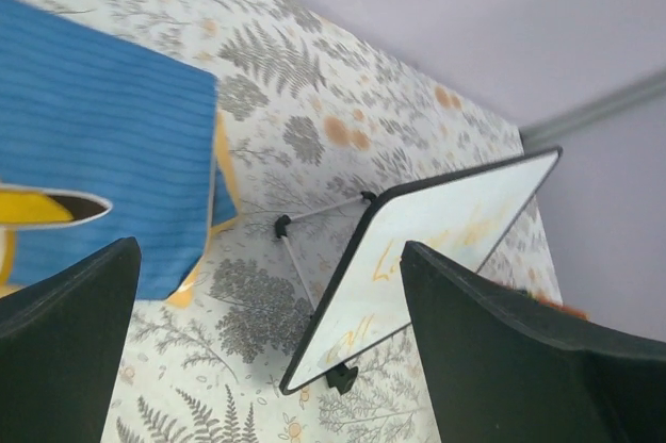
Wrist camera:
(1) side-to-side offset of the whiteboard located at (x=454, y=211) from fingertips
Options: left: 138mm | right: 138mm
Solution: right: 138mm
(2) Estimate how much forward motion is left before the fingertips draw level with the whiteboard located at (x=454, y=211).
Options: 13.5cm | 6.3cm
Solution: 13.5cm
